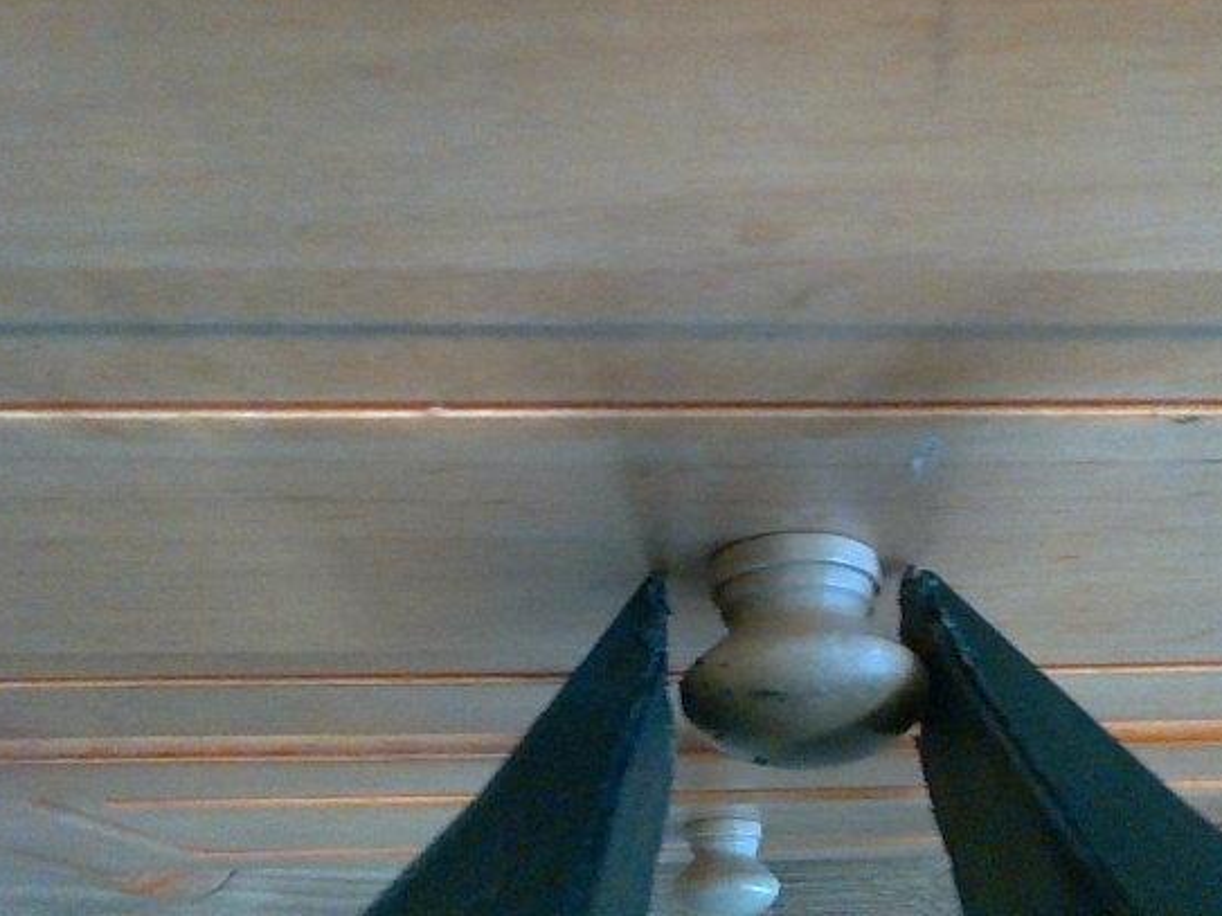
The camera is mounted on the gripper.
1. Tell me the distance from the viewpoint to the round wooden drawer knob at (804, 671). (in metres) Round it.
That's 0.08 metres.
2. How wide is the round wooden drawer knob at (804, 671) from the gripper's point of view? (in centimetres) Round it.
Roughly 2 centimetres.
